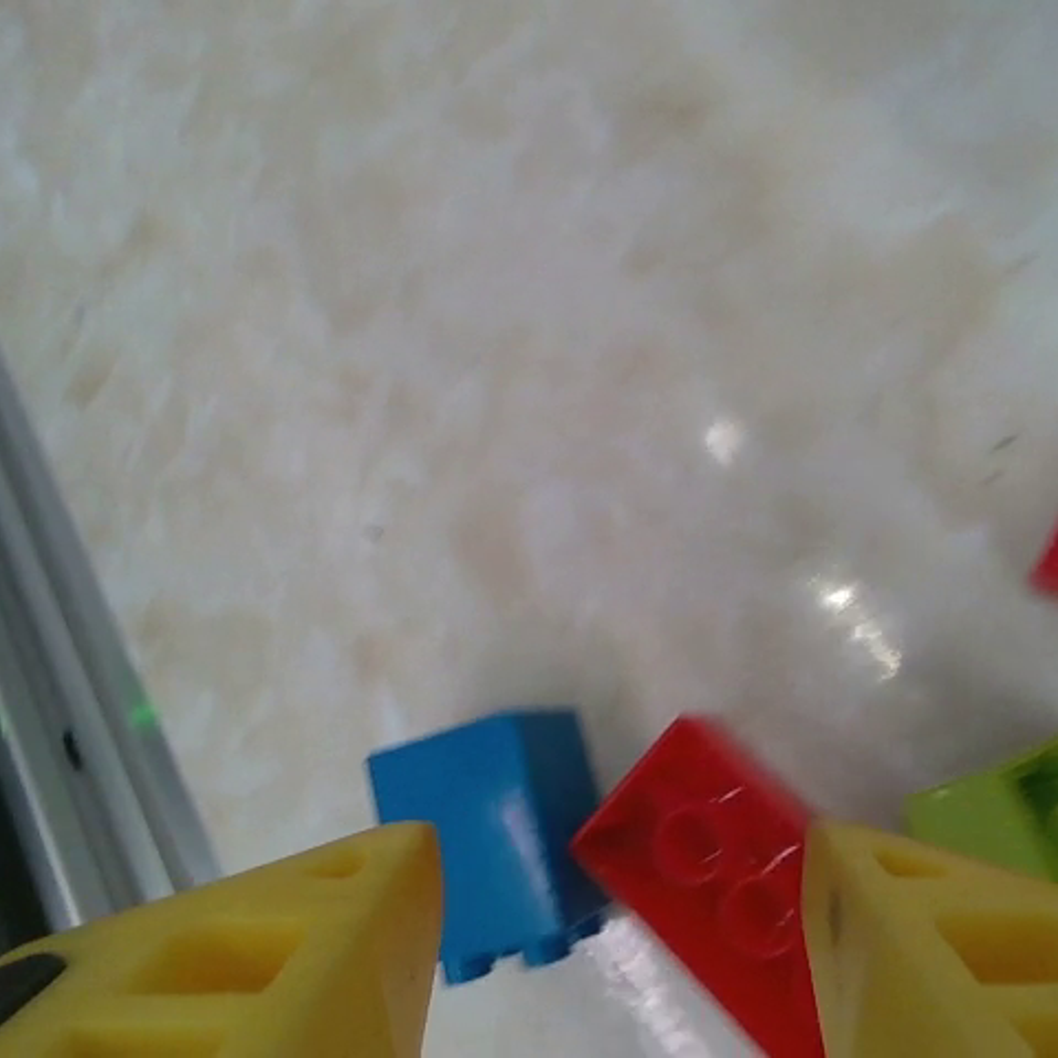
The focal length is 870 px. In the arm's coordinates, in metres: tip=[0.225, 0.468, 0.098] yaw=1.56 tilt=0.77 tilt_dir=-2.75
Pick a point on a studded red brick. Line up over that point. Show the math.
Studded red brick: at (717, 869)
Where the gripper would land: (743, 826)
Offset right in the picture ≈ -0.006 m
Offset up in the picture ≈ -0.008 m
Picture right, in the arm's axes = (cos(yaw), sin(yaw)) = (cos(1.56), sin(1.56)) = (0.011, 1.000)
Picture up, in the arm's axes = (-sin(yaw), cos(yaw)) = (-1.000, 0.011)
Move = offset right × picture right + offset up × picture up = -0.006 × (0.011, 1.000) + (-0.008) × (-1.000, 0.011) = (0.008, -0.006) m
Goal = tip + move = (0.225, 0.468) + (0.008, -0.006) = (0.233, 0.462) m
Distance to move = √(0.008² + (-0.006)²) = 0.010 m
Lined up before moving (within 0.02 m)? 0.010 < 0.02, so yes
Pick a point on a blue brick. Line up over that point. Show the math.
Blue brick: at (492, 838)
Where the gripper would land: (743, 826)
Offset right in the picture ≈ -0.043 m
Offset up in the picture ≈ -0.002 m
Picture right, in the arm's axes = (cos(yaw), sin(yaw)) = (cos(1.56), sin(1.56)) = (0.011, 1.000)
Picture up, in the arm's axes = (-sin(yaw), cos(yaw)) = (-1.000, 0.011)
Move = offset right × picture right + offset up × picture up = -0.043 × (0.011, 1.000) + (-0.002) × (-1.000, 0.011) = (0.002, -0.043) m
Goal = tip + move = (0.225, 0.468) + (0.002, -0.043) = (0.227, 0.425) m
Distance to move = √(0.002² + (-0.043)²) = 0.043 m
Lined up before moving (within 0.02 m)? 0.043 ≥ 0.02, so no
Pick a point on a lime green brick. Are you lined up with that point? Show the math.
Lime green brick: at (1050, 825)
Where the gripper would land: (743, 826)
Offset right in the picture ≈ 0.047 m
Offset up in the picture ≈ 0.001 m
Picture right, in the arm's axes = (cos(yaw), sin(yaw)) = (cos(1.56), sin(1.56)) = (0.011, 1.000)
Picture up, in the arm's axes = (-sin(yaw), cos(yaw)) = (-1.000, 0.011)
Move = offset right × picture right + offset up × picture up = 0.047 × (0.011, 1.000) + 0.001 × (-1.000, 0.011) = (0.000, 0.047) m
Goal = tip + move = (0.225, 0.468) + (0.000, 0.047) = (0.225, 0.515) m
Distance to move = √(0.000² + 0.047²) = 0.047 m
Lined up (within 0.02 m)? 0.047 ≥ 0.02, so no
